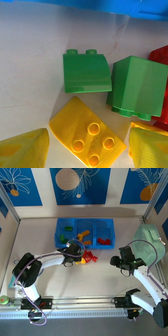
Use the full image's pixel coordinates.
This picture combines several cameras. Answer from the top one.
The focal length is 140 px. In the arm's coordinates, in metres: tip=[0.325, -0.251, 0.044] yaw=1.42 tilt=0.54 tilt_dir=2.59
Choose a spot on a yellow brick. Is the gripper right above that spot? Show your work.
Yellow brick: at (86, 134)
Going straight down, the gripper lands at: (86, 132)
Error right in the picture ≈ 0.000 m
Error up in the picture ≈ -0.002 m
Picture right, in the arm's axes = (cos(yaw), sin(yaw)) = (cos(1.42), sin(1.42)) = (0.150, 0.989)
Picture up, in the arm's axes = (-sin(yaw), cos(yaw)) = (-0.989, 0.150)
Move = error right × picture right + error up × picture up = 0.000 × (0.150, 0.989) + (-0.002) × (-0.989, 0.150) = (0.002, 0.000) m
Goal = tip + move = (0.325, -0.251) + (0.002, 0.000) = (0.327, -0.251) m
Length of the move = √(0.002² + 0.000²) = 0.002 m
Lined up (within 0.02 m)? 0.002 < 0.02, so yes
